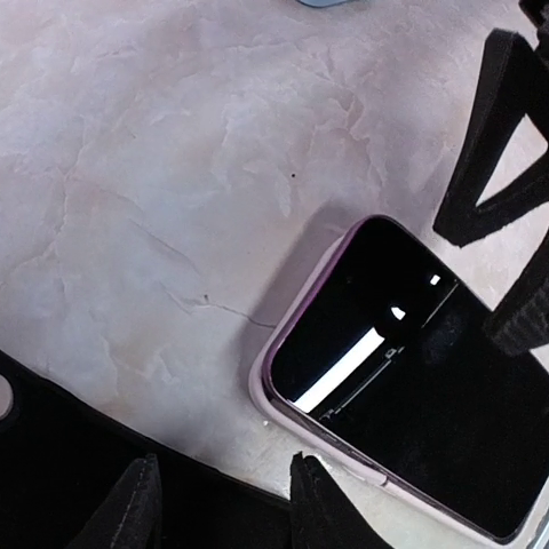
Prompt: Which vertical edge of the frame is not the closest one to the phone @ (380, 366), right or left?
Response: Left

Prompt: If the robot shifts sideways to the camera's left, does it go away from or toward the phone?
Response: Away from

